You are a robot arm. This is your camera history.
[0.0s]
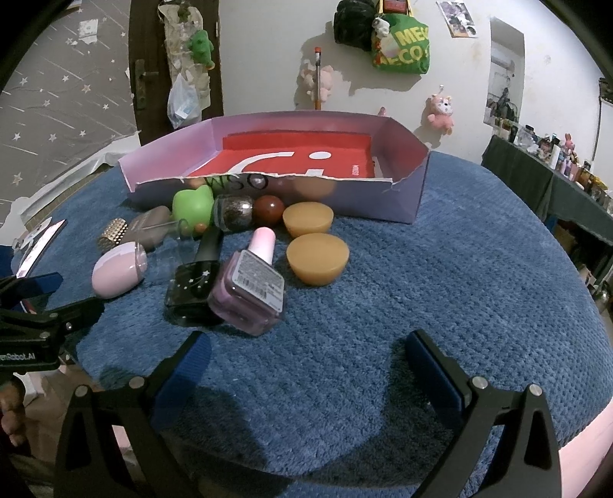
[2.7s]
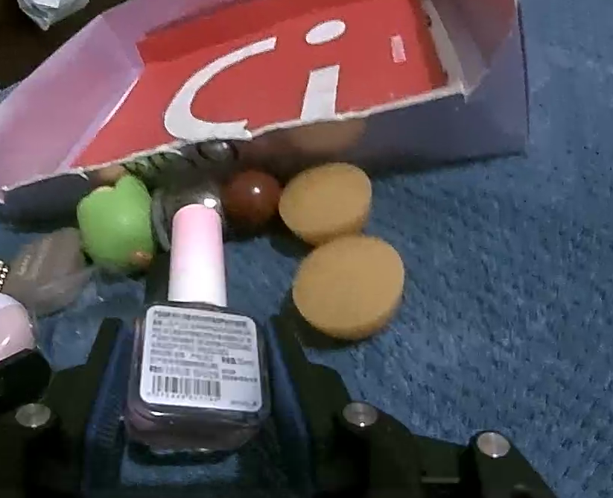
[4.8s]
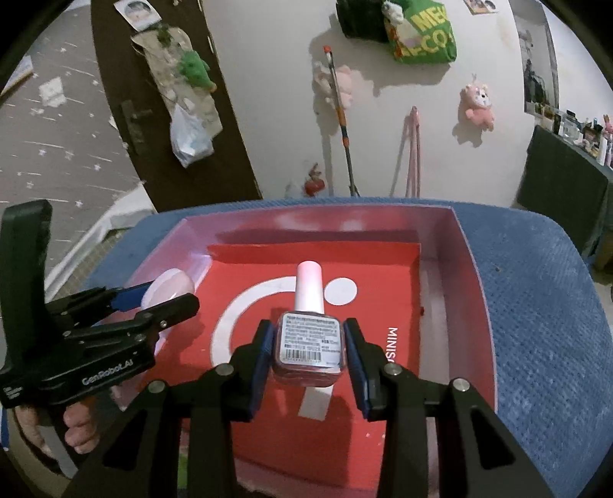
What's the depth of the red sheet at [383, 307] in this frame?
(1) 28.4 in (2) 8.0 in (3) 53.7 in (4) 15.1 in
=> (2)
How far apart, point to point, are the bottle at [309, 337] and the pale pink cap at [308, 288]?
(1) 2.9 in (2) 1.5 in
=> (2)
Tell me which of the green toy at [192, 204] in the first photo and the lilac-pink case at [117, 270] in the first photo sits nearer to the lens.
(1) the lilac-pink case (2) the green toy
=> (1)
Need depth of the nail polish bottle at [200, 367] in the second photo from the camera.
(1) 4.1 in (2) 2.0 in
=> (1)
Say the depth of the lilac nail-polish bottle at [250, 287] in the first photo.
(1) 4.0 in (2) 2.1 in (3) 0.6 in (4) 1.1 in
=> (1)
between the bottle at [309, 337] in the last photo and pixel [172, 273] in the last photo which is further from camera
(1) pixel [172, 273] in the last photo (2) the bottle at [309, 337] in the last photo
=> (1)
